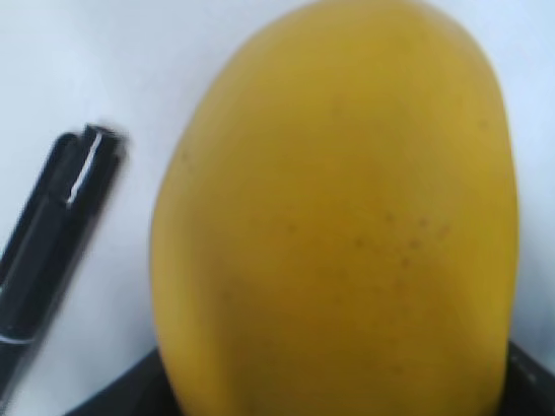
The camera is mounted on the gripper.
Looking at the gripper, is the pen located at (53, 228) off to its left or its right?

left

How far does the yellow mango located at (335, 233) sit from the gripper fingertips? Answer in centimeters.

6.1 centimeters

